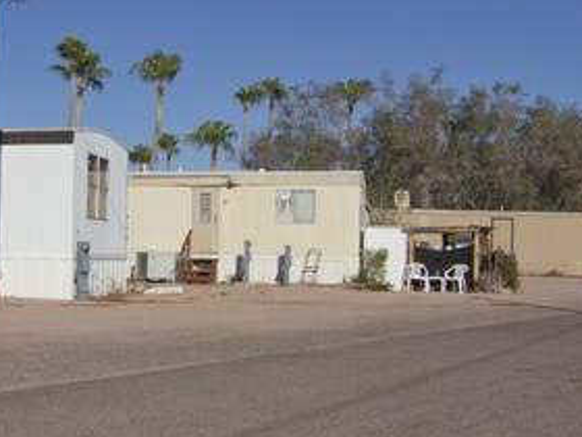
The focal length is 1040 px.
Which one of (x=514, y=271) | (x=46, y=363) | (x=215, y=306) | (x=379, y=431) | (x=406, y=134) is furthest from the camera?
(x=406, y=134)

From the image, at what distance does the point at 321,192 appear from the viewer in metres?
31.6

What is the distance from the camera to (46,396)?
869 centimetres

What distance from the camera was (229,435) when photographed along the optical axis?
7.28 m

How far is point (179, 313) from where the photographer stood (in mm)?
18630

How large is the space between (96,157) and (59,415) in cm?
1517

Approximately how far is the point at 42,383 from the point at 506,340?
7.65 m

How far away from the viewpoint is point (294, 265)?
31862 mm

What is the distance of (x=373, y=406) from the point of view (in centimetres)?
869

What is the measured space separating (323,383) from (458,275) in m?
20.5

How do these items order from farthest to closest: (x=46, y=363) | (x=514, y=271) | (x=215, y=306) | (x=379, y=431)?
(x=514, y=271) → (x=215, y=306) → (x=46, y=363) → (x=379, y=431)

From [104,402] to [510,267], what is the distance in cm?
2326

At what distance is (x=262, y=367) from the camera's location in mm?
11107

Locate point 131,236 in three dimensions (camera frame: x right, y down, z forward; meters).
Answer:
(-4.96, 0.57, 32.44)

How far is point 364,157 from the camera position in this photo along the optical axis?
56.5 m

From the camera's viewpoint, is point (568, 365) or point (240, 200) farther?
point (240, 200)

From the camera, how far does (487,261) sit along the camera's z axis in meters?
31.0

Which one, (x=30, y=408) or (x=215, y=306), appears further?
(x=215, y=306)

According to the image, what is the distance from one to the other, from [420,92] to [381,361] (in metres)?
43.3

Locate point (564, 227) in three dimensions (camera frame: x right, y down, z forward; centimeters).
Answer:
(1150, 34, 4641)

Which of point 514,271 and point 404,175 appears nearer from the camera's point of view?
point 514,271

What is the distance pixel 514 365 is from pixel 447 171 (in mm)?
42915

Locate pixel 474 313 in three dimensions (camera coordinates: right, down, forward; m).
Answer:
(3.53, 1.82, 21.09)
